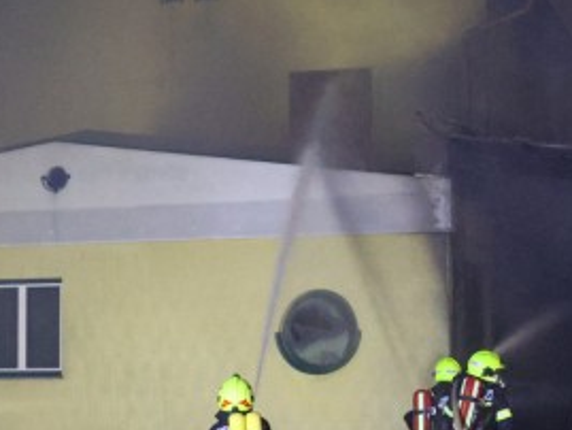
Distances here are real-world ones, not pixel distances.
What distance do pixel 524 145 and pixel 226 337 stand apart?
13.6 feet

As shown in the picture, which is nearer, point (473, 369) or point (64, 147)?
point (473, 369)

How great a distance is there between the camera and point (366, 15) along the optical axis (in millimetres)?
20618

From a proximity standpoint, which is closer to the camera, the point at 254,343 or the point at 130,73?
the point at 254,343

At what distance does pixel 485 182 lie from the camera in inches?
604

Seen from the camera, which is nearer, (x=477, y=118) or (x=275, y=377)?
(x=275, y=377)

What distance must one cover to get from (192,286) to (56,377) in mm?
2057

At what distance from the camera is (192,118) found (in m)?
21.8

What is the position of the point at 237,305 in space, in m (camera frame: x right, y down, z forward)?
(-0.57, 1.07, 15.12)

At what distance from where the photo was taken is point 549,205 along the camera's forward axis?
68.8 feet

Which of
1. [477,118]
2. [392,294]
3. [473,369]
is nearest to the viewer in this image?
[473,369]

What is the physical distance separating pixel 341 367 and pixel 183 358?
6.41 ft

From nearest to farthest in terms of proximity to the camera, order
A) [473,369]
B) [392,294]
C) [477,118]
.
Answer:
1. [473,369]
2. [392,294]
3. [477,118]

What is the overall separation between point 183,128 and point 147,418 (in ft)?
24.8

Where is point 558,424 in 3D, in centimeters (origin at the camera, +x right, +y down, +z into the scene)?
(459, 354, 2108)

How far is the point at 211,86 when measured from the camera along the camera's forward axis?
2160 cm

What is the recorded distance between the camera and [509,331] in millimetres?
19983

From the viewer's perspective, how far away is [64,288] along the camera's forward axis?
52.2ft

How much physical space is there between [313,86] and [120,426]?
7.66m

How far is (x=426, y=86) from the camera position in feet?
66.1

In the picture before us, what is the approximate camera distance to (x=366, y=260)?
48.0 feet

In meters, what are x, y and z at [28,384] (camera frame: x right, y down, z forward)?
(-3.11, 2.06, 15.86)

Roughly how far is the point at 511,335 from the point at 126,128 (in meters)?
7.35
